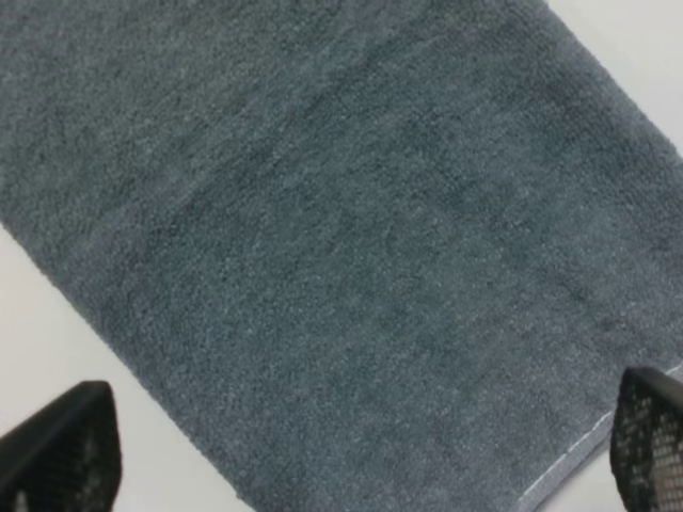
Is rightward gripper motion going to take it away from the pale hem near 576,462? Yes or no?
no
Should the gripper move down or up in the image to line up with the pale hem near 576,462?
down
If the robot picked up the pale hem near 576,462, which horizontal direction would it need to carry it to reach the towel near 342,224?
left
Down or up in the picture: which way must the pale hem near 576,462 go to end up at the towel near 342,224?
up
